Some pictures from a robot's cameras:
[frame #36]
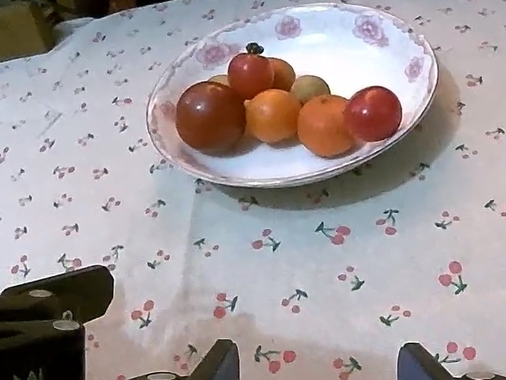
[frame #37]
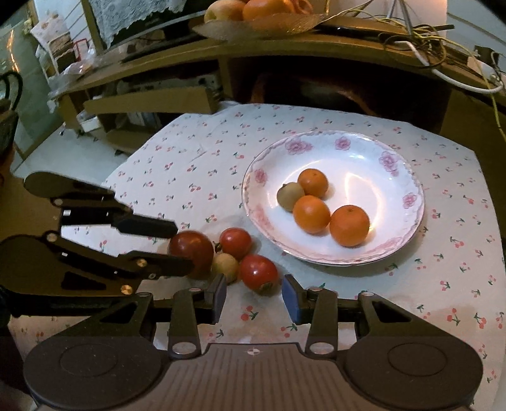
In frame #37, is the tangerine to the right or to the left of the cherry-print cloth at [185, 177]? right
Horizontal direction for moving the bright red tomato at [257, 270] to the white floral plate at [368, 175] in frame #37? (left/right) right
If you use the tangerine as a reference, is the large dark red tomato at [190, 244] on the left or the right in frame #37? left
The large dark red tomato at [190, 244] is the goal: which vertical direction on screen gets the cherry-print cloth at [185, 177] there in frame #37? down
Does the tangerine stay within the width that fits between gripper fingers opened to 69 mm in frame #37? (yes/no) yes
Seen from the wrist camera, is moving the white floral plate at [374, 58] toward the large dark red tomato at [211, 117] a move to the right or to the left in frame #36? left
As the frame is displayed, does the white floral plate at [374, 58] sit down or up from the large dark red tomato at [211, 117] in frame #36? up
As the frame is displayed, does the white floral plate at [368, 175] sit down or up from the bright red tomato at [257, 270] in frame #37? up
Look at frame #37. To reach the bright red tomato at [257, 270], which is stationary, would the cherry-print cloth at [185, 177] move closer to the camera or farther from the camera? closer
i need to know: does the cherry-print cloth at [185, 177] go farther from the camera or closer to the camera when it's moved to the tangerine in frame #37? closer
